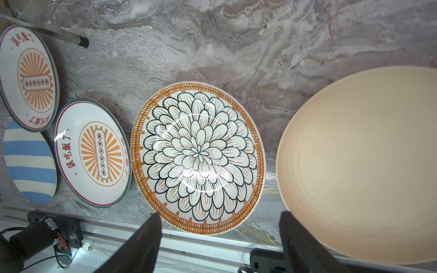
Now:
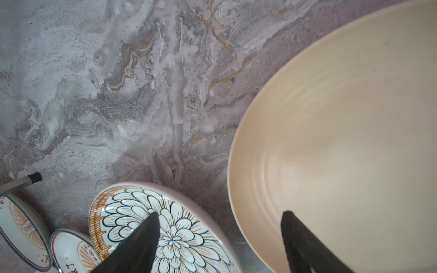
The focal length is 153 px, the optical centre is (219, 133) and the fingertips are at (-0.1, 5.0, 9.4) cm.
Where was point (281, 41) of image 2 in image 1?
[367, 58]
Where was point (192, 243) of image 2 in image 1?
[216, 162]
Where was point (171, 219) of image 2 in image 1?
[210, 136]
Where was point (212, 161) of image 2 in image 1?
[270, 110]
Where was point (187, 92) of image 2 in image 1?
[285, 53]
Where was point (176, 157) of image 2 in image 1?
[243, 93]
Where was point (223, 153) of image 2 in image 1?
[282, 108]
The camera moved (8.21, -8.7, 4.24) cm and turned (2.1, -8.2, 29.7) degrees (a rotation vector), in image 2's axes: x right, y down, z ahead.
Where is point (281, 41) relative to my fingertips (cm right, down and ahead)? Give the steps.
In image 1: (367, 58)
Lens distortion: small
Corrected for the turn = (367, 58) rotated by (-2.1, 8.2, -29.7) degrees = (344, -21)
Shift in x = 344 - 281 = 63 px
Pixels from centre = 344 - 219 = 125 px
Depth = (focal length · move right - pixels from centre · move ahead) / shift = (153 · 8.21 - 125 · 4.24) / 63 = (1256.13 - 530) / 63 = 726.13 / 63 = 11.5 cm
Right of the camera ≈ 4.7 cm
Down from the camera ≈ -6.4 cm
Offset = (right, down, depth) - fingertips = (4.7, -6.4, 11.5) - (-0.1, 5.0, 9.4) = (4.8, -11.4, 2.1) cm
Would closing now pinch that exact spot? no
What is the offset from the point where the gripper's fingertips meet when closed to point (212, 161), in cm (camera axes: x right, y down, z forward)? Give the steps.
In image 1: (270, 110)
Lens distortion: small
Corrected for the turn = (270, 110) rotated by (-2.1, 8.2, -29.7) degrees = (276, 86)
Shift in y = 86 - 161 = -75 px
Pixels from centre = 86 - 133 = -47 px
Depth = (focal length · move down - pixels from centre · move ahead) / shift = (153 · (-8.7) - (-47) · 4.24) / (-75) = (-1331.1 - (-199.28)) / (-75) = -1131.82 / (-75) = 15.1 cm
Right of the camera = (x - centre x) · depth / focal length = (212 - 219) · 15.1 / 153 = -0.7 cm
Down from the camera = (y - centre y) · depth / focal length = (161 - 133) · 15.1 / 153 = 2.8 cm
Offset = (right, down, depth) - fingertips = (-0.7, 2.8, 15.1) - (-0.1, 5.0, 9.4) = (-0.6, -2.2, 5.7) cm
Would closing now pinch that exact spot? no
